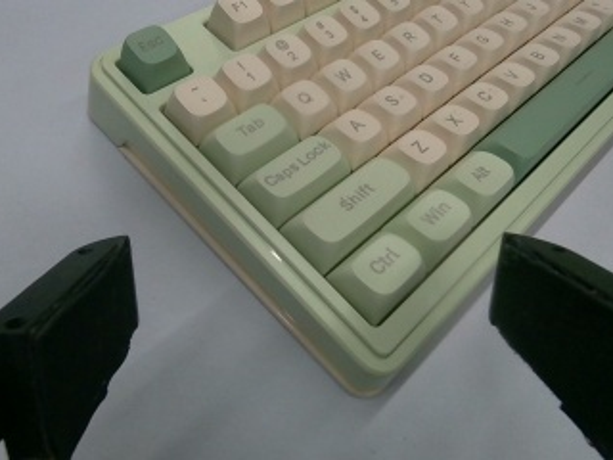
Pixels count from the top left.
Checking: how far is the spot at pixel (608, 338) from my camera right now (millimeters)?
=> 69 mm
Could you estimate how far the spot at pixel (380, 213) is from the camera (millimeters)?
=> 122 mm
Please report the distance between the lens and the Ctrl key at (382, 261). Measure in millimeters.
=> 114 mm
What depth does the camera see the spot at pixel (562, 142) at (millimeters)?
=> 151 mm
Camera-to-spot at pixel (167, 92) range (millimeters)?
=> 130 mm
Report the depth value at the spot at pixel (173, 213). Measure in millimeters.
=> 139 mm
